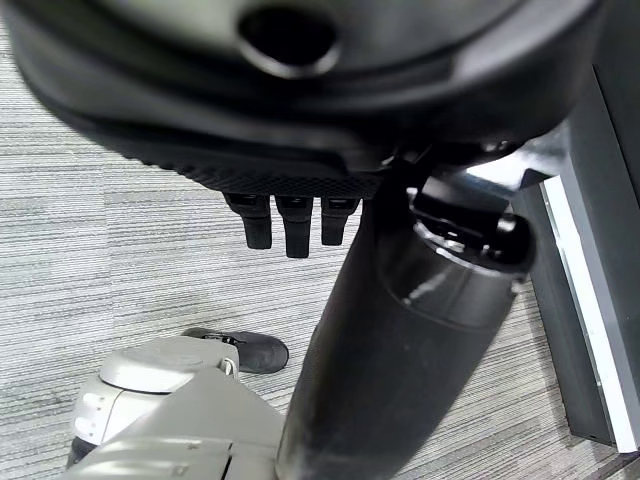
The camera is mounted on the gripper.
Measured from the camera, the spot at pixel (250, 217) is 13.8 cm away.
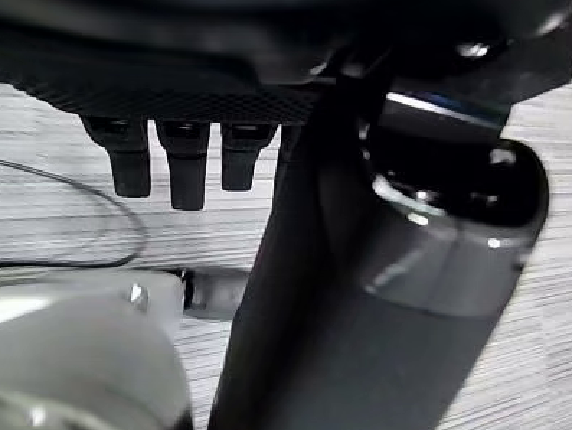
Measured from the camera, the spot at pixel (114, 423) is 14.3 cm away.
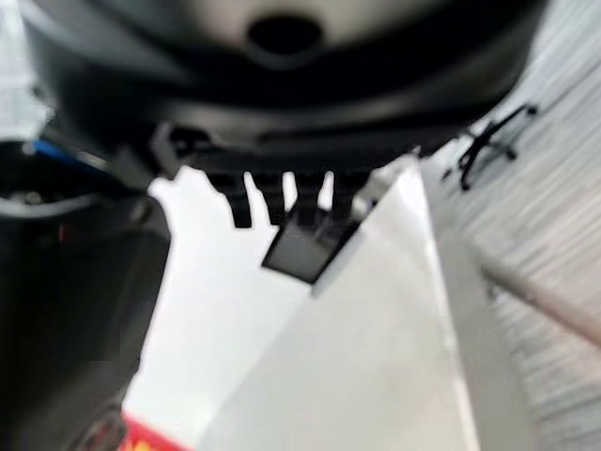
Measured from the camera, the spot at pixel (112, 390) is 6.9 cm away.
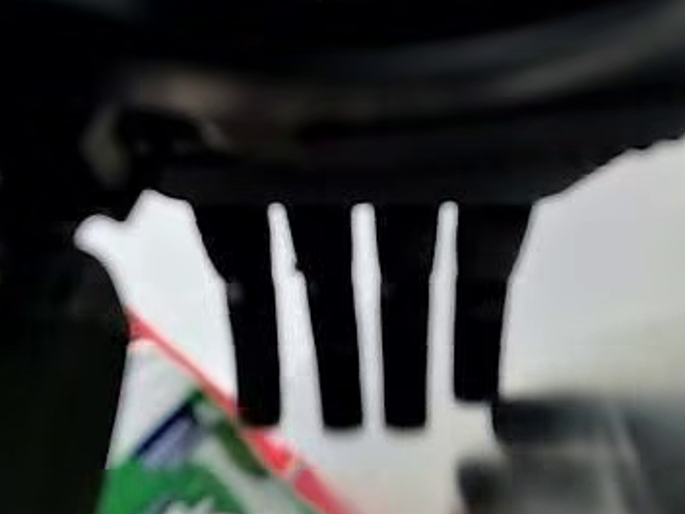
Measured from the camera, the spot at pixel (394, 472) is 15.5 cm away.
